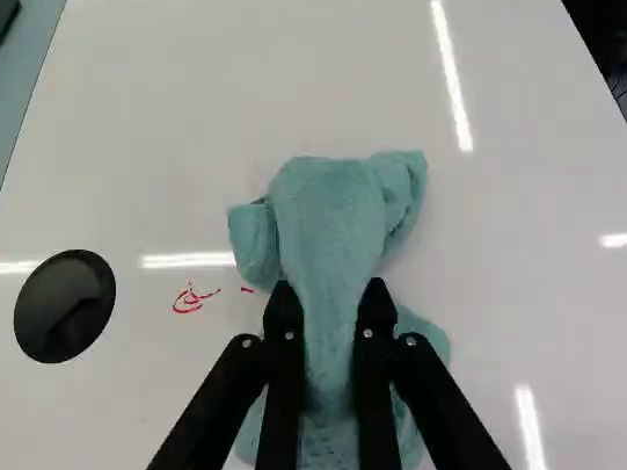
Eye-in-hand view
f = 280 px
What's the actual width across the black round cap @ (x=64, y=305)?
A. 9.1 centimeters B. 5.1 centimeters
A

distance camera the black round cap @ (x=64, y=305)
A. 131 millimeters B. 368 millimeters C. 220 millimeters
C

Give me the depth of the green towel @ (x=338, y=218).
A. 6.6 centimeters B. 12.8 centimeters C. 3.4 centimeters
B

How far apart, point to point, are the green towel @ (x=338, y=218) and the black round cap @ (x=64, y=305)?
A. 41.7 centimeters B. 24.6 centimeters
B

